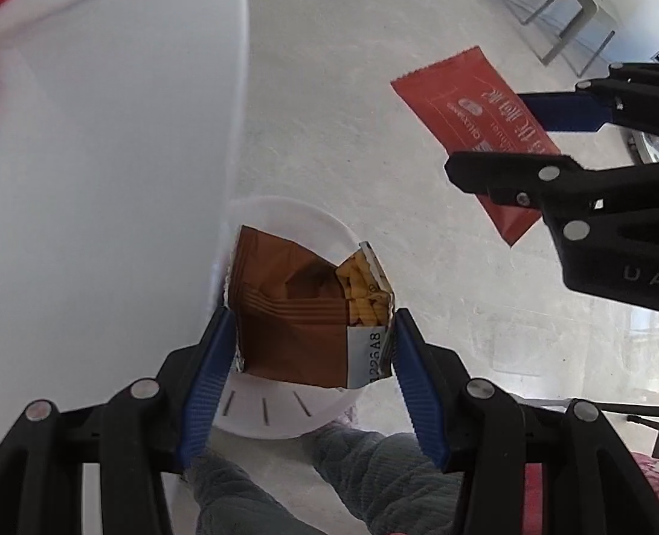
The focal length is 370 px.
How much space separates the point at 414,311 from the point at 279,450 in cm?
48.6

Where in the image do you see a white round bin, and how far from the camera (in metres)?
(281,411), 0.398 metres

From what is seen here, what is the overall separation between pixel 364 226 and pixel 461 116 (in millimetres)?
826

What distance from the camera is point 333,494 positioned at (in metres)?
0.818

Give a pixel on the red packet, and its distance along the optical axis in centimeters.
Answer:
(469, 128), 13.8 centimeters

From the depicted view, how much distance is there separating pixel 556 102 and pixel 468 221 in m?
0.951

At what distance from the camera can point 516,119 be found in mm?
132

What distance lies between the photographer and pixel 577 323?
1079mm

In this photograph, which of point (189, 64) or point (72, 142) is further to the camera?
point (189, 64)

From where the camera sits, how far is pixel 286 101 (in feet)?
3.265

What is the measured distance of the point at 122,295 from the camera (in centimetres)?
13.6

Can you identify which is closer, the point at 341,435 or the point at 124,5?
the point at 124,5

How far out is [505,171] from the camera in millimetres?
120

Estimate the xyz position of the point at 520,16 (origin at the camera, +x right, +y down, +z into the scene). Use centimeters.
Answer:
(100.3, -124.1, 139.1)

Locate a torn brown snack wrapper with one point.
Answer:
(299, 316)

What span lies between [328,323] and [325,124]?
3.221 feet

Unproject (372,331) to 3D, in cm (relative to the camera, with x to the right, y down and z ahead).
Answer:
(1.4, 2.0, 11.8)

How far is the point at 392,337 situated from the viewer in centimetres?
11.8

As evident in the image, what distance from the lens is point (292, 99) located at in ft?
3.281
